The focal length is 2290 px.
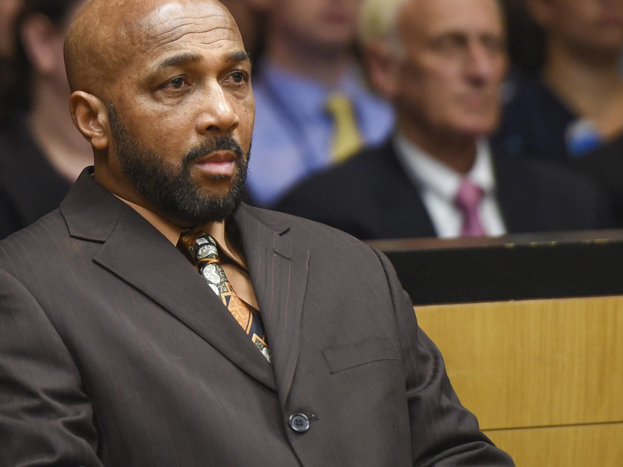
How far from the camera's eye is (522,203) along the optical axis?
6.35 metres

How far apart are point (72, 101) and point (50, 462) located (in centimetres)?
77

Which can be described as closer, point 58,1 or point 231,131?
point 231,131

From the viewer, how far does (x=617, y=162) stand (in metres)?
6.76

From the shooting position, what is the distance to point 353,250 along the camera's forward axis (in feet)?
12.9

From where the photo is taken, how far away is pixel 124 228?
138 inches

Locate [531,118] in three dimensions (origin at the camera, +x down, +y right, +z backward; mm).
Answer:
(-429, 818, -8542)

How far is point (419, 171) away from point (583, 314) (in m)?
1.70

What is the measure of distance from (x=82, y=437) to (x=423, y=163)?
3.40m

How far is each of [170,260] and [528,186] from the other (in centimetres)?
309

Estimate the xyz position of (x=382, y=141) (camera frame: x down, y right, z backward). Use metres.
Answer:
(-0.32, 0.25, -8.05)

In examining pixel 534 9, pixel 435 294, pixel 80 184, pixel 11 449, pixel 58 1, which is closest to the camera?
pixel 11 449

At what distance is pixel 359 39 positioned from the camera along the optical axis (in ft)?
25.1

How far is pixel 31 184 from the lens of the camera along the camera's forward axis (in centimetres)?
594

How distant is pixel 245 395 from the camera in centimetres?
335

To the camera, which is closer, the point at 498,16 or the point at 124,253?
the point at 124,253

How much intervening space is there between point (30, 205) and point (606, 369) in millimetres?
1710

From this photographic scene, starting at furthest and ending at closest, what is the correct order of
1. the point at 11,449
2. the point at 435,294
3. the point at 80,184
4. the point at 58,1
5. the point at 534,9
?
the point at 534,9, the point at 58,1, the point at 435,294, the point at 80,184, the point at 11,449

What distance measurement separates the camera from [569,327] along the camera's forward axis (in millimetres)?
4771

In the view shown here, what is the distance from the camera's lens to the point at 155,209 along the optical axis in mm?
3603

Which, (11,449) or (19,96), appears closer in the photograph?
(11,449)

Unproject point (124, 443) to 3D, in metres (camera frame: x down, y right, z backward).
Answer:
(0.29, -0.26, -3.20)

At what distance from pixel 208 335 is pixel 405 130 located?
10.8 feet
